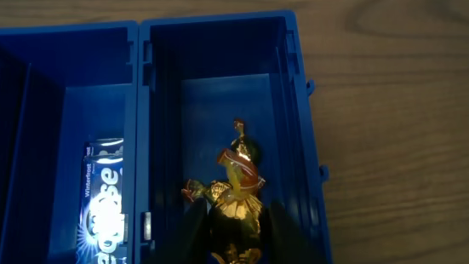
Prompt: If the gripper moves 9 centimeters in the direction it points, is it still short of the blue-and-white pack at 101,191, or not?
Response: no

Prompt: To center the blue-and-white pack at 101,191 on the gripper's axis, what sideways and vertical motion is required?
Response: 9.2 centimeters left and 5.5 centimeters down

